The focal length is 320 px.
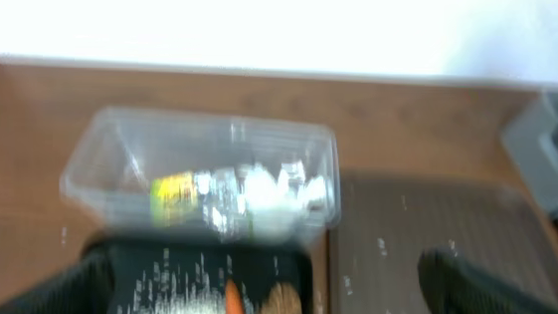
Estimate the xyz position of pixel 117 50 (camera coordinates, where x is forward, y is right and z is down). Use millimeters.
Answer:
(624, -320, -211)

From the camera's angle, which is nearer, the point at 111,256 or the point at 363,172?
the point at 111,256

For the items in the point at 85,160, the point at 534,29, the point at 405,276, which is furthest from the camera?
the point at 534,29

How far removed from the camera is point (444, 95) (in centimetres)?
64.6

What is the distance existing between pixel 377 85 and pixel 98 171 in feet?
1.702

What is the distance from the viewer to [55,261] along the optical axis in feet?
1.301

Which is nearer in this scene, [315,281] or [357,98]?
[315,281]

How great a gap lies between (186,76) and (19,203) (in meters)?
0.346

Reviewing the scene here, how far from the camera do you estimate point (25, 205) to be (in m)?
0.438

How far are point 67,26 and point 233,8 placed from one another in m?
0.320

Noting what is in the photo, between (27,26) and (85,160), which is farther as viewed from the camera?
(27,26)

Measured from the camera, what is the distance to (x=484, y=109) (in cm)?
63.0

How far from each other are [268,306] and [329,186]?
153 mm

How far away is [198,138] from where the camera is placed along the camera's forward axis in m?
0.456

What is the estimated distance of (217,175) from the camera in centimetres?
48.6

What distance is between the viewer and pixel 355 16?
56.8 centimetres

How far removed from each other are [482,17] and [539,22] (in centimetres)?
10.2

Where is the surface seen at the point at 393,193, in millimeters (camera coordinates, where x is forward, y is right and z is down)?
(492, 171, 55)

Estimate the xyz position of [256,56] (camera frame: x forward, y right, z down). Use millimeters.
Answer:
(634, -46, -198)

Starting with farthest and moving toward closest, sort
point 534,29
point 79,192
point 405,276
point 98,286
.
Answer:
1. point 534,29
2. point 405,276
3. point 79,192
4. point 98,286

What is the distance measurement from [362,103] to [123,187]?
1.440 feet

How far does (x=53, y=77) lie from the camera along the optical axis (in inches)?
23.65

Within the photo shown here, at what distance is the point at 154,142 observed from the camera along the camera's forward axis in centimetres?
46.7
